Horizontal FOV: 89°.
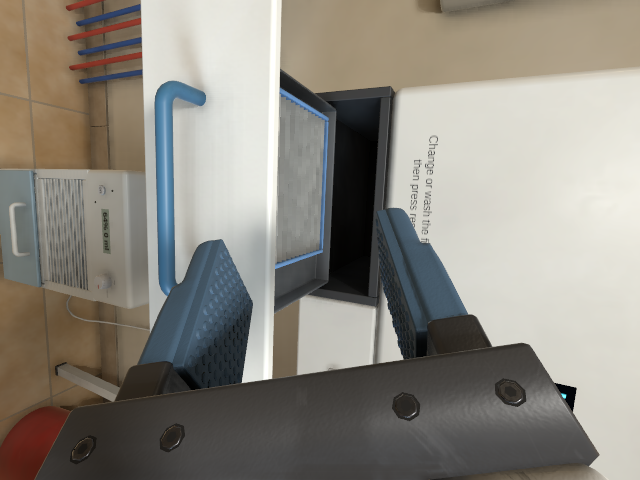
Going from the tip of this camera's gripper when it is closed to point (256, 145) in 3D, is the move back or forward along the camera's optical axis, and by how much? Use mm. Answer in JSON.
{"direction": "forward", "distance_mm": 76}

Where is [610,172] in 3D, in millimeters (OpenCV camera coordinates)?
(317, -74, 357)

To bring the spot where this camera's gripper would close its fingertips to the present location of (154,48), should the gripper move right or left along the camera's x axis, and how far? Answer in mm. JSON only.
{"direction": "left", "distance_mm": 113}

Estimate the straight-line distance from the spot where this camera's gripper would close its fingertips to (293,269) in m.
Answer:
0.334

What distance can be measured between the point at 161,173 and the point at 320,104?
31.8cm

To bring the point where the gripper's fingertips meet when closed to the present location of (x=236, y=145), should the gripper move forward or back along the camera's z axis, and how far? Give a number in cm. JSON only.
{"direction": "forward", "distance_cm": 8.2}

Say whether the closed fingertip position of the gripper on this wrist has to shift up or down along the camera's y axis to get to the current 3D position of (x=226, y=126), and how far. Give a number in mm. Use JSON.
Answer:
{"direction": "up", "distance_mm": 83}

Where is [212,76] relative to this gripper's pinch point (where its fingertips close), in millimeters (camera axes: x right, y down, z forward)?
(-66, -116, 84)

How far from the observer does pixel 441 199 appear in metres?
0.429

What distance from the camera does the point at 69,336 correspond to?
1.201m

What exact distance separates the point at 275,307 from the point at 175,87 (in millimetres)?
262

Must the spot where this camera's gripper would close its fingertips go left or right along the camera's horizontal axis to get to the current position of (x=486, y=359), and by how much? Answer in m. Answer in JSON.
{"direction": "right", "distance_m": 0.036}

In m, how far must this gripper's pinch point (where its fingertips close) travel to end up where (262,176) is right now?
0.096

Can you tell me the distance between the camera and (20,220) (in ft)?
3.057

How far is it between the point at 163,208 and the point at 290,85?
0.255 m

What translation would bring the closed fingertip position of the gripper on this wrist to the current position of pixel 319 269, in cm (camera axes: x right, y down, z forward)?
(0.4, 3.9, 39.8)

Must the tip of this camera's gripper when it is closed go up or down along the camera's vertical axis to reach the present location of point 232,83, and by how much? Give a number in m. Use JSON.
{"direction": "up", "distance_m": 0.109}

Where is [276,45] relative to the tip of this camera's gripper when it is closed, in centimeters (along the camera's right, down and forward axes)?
(-2.2, -12.6, 6.6)

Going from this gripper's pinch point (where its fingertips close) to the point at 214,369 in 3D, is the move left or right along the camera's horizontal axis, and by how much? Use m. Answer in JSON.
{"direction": "left", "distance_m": 0.027}

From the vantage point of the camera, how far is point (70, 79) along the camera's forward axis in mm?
1128
